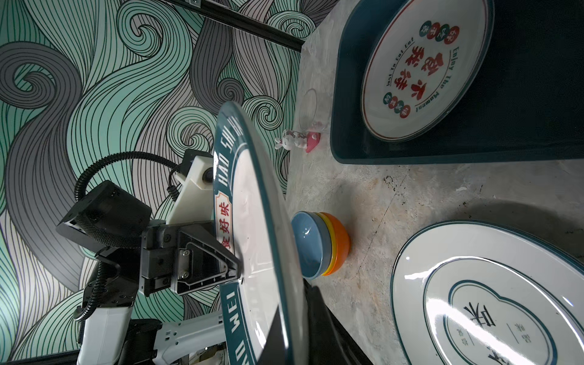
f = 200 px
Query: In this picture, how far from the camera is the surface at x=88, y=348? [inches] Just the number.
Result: 12.5
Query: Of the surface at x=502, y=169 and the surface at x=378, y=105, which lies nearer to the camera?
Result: surface at x=502, y=169
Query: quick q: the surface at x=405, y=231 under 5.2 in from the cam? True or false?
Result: False
